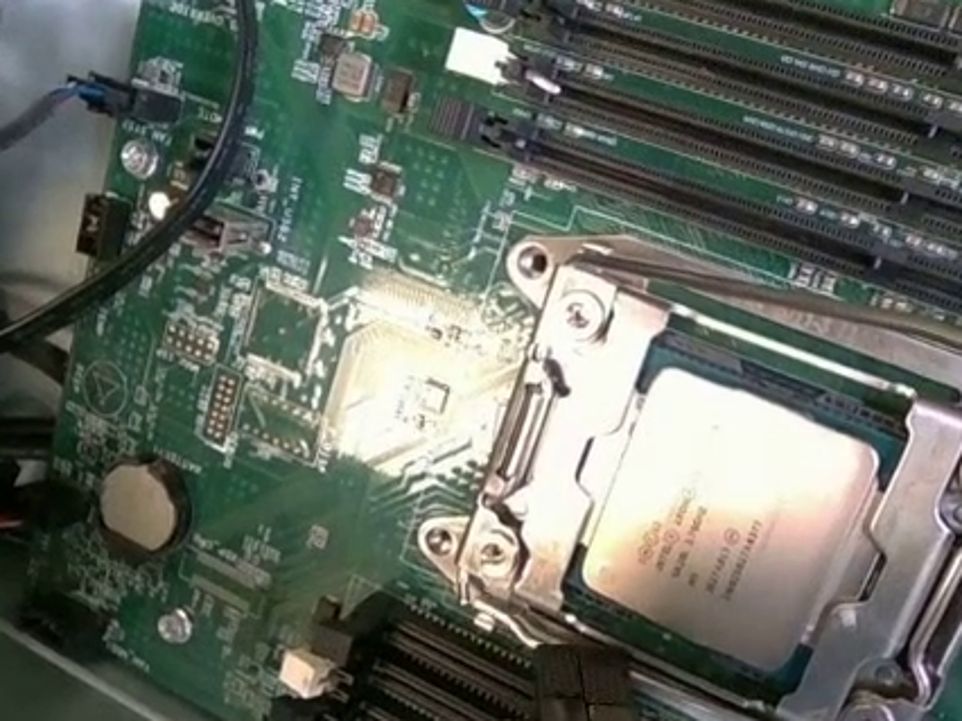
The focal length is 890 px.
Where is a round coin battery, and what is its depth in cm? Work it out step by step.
Pixel: (141, 507)
Endpoints: (133, 456), (153, 554)
Apparent size = √((153 - 133)² + (554 - 456)²) = 100 px
True size ≈ 2.1 cm
Distance = focal length × true size / apparent size = 890 × 2.1 / 100 = 18.7 cm
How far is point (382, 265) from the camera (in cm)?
16.8
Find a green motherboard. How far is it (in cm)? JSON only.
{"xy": [310, 308], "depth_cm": 17.4}
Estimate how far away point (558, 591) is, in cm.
15.8
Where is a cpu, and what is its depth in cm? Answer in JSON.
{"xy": [737, 520], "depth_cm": 14.5}
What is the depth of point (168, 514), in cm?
18.7
